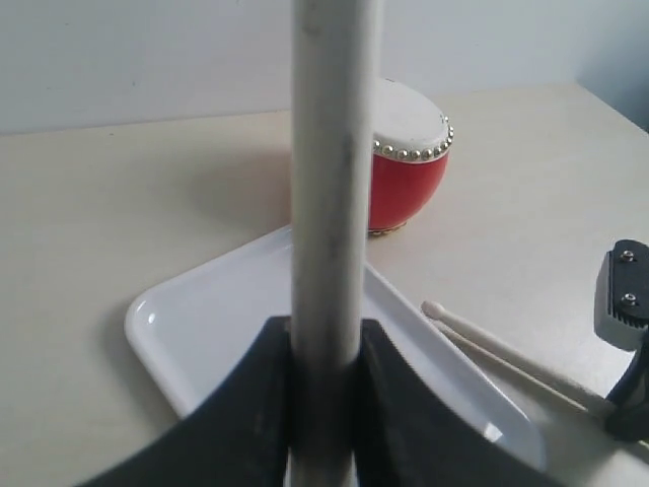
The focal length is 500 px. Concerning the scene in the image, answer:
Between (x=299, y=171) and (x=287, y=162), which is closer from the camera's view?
(x=299, y=171)

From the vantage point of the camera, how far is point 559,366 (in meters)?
0.439

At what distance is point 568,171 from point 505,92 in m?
0.196

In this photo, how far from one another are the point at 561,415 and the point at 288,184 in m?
0.324

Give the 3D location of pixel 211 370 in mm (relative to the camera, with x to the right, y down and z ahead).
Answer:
(-79, 106, 353)

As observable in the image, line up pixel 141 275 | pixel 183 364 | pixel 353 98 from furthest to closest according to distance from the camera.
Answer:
pixel 141 275
pixel 183 364
pixel 353 98

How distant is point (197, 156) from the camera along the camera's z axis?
52.0 centimetres

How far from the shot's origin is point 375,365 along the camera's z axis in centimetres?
9.2

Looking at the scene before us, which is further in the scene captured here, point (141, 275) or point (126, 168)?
point (126, 168)

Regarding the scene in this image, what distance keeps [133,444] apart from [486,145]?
1.830 ft

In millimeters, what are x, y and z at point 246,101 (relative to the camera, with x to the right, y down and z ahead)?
(-89, -138, 580)

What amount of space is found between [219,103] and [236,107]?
2.3cm

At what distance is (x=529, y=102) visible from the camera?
2.659ft

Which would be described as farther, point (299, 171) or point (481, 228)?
point (481, 228)

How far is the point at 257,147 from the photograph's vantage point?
55.8cm

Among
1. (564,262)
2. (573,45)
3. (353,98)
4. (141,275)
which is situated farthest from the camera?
(573,45)

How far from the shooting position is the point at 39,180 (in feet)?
1.444

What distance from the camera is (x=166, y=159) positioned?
504 millimetres

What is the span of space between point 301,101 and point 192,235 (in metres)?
0.384

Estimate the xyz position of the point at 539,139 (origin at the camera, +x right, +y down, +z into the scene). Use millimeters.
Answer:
(315, -118, 732)

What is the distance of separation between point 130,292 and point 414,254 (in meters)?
0.263

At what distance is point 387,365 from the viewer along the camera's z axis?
0.092 meters

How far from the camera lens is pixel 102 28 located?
442mm
